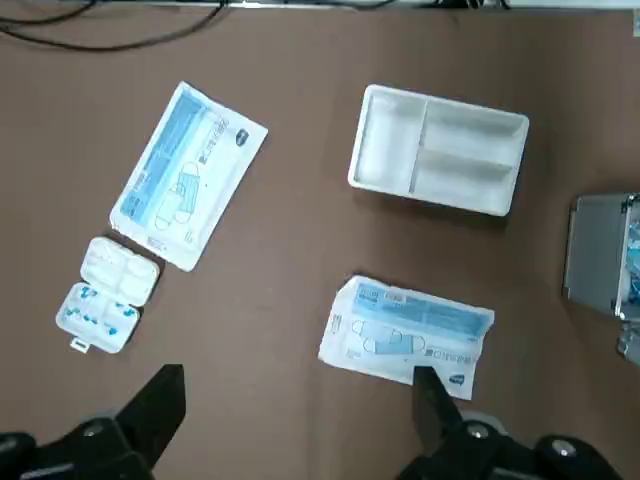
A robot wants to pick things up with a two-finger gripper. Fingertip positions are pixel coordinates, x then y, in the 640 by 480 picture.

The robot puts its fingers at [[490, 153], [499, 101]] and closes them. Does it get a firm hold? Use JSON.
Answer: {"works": false, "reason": "off_balance"}

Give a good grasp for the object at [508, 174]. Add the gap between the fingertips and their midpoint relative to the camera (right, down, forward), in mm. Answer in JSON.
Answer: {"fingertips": [[440, 122], [445, 97]], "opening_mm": 37, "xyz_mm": [178, -199, 566]}

